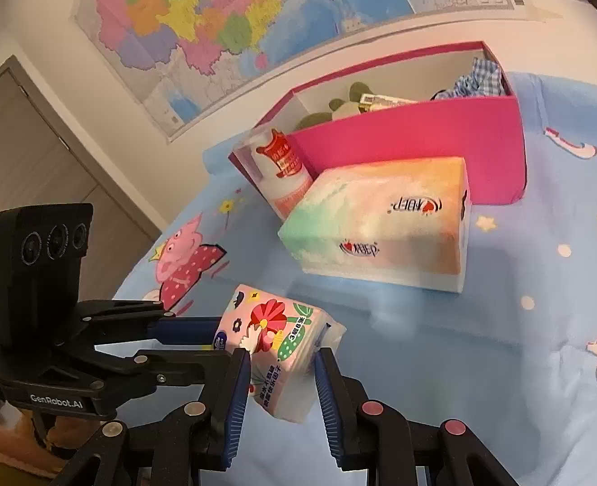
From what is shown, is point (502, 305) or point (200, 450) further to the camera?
point (502, 305)

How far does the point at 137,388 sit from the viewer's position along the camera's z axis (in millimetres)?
100

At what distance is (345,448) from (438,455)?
29 millimetres

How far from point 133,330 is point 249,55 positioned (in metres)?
0.47

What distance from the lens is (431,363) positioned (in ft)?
0.43

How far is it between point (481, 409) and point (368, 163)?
18.8 centimetres

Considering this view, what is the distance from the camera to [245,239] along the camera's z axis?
1.110ft

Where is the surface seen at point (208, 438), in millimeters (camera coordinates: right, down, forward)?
(-25, 54, 61)

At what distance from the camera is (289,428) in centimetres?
14.1

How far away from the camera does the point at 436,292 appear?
0.16m

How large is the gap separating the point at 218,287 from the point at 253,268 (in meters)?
0.05

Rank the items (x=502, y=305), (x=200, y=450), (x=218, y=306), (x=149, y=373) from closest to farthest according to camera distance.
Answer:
(x=200, y=450), (x=149, y=373), (x=502, y=305), (x=218, y=306)

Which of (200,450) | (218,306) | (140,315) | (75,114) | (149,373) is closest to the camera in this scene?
(200,450)

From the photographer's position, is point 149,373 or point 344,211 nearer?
point 149,373

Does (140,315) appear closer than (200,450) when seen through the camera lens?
No

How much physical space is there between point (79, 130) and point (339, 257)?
1589 millimetres

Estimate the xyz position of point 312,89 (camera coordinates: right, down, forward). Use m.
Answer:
(0.022, -0.225, 0.360)

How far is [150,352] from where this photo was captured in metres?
0.12

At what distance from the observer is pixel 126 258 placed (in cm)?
129.9

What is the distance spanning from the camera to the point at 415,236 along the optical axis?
0.14 metres

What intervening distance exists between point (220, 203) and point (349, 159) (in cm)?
30.4

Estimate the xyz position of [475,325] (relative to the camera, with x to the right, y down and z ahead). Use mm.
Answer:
(104, 44, 132)

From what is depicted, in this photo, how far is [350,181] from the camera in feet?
0.65
